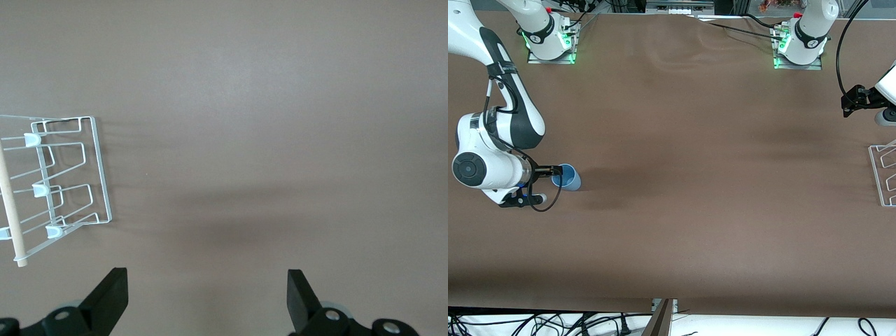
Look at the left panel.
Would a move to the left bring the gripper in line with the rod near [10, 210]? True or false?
true
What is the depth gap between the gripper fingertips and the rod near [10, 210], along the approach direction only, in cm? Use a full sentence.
The rod near [10, 210] lies ahead of the gripper tips, along the gripper axis, by 25.1 centimeters.
